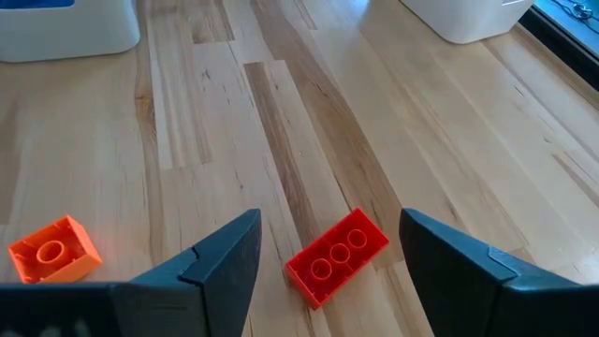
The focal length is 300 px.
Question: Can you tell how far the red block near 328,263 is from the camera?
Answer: 18.5 cm

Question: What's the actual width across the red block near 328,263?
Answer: 3.1 cm

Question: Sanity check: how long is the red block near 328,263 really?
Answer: 6.5 cm

